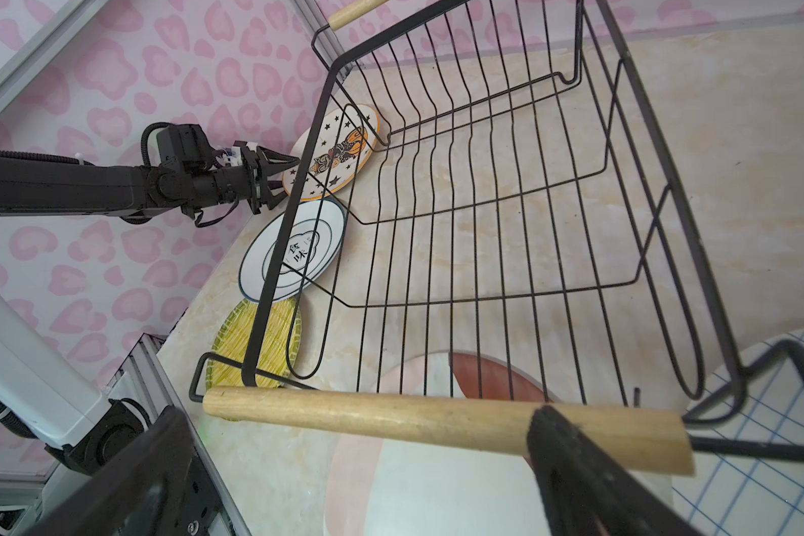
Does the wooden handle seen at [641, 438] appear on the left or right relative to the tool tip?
Right.

